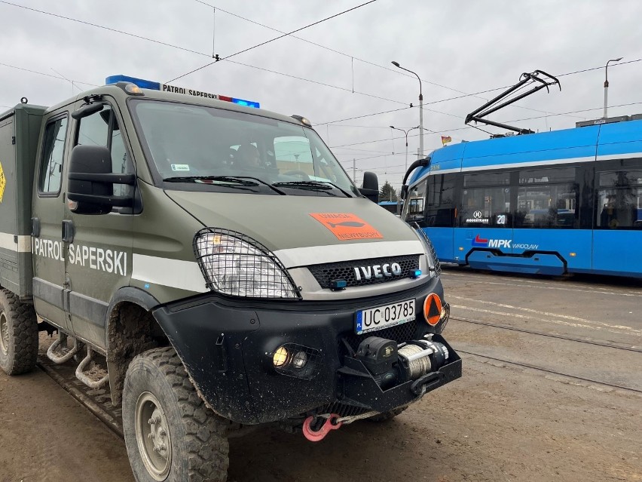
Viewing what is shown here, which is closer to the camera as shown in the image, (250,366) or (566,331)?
(250,366)

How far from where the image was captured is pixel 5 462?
328 centimetres

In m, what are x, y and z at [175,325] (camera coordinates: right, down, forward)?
(-0.72, 0.42, 2.40)

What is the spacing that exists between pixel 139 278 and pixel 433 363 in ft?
5.70

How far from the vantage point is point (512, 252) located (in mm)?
12305

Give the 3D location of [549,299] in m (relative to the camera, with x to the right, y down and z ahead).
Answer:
(4.38, 1.11, 9.27)

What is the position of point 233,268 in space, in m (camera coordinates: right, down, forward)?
(-0.42, 0.13, 2.34)

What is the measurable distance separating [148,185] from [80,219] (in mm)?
976

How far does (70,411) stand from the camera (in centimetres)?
413

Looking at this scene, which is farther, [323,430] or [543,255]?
[543,255]

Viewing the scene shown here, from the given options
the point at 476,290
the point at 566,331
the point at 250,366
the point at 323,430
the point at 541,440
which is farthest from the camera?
the point at 476,290

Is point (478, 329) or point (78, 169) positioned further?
point (478, 329)

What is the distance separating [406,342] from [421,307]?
0.24 m

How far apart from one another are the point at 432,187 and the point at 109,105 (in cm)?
1192

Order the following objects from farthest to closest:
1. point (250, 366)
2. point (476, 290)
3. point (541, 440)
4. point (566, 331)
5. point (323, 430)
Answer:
point (476, 290) → point (566, 331) → point (541, 440) → point (323, 430) → point (250, 366)

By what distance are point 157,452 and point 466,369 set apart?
3392 millimetres

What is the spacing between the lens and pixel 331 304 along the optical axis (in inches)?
97.4

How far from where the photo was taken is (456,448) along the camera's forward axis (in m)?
3.44

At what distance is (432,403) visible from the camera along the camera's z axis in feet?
13.8

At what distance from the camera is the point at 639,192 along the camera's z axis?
10211 mm

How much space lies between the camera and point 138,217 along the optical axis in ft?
9.11

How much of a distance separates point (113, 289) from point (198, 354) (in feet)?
3.34

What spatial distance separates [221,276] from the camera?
232 cm
